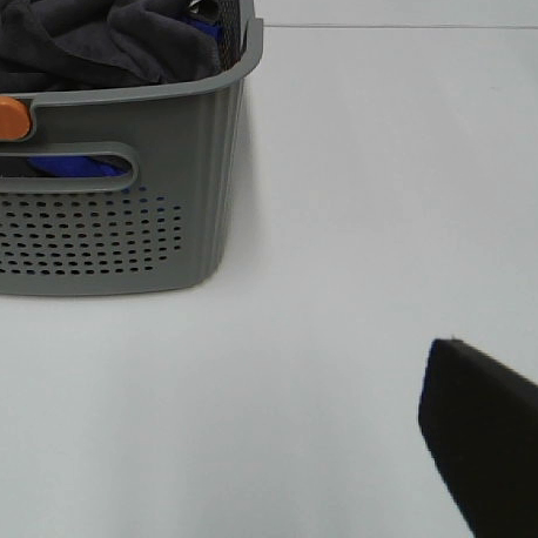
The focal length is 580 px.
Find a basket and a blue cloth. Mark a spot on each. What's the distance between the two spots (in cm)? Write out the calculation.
Basket: pixel (142, 229), depth: about 37.6 cm
Blue cloth: pixel (61, 167), depth: about 44.1 cm
Offset across the image: about 8.2 cm
Depth offset = 44.1 - 37.6 = 6.5 cm
Total distance = sqrt(offset across the image^2 + depth offset^2) = sqrt(8.2^2 + 6.5^2) = 10.5 cm
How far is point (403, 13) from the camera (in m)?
0.734
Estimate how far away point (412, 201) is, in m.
0.510
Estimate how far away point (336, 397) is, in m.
0.387
